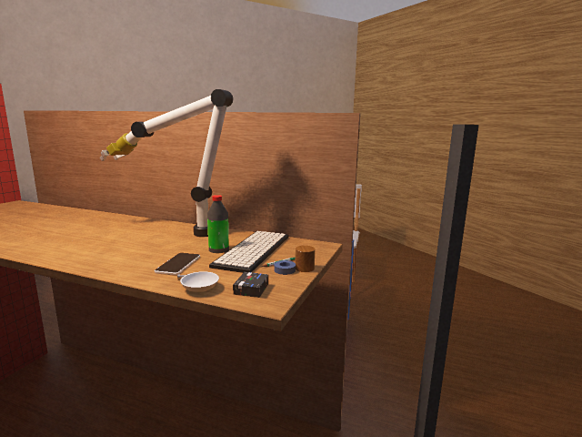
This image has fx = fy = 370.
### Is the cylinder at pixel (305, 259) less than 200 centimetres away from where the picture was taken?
Yep

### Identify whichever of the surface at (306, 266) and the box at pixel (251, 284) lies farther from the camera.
The surface at (306, 266)

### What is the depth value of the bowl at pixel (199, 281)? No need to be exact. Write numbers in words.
Ninety-seven centimetres

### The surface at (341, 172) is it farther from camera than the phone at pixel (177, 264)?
Yep

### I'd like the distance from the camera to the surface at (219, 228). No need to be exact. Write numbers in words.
One hundred eighteen centimetres

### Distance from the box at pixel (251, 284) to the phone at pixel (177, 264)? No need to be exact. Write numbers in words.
Twenty-nine centimetres

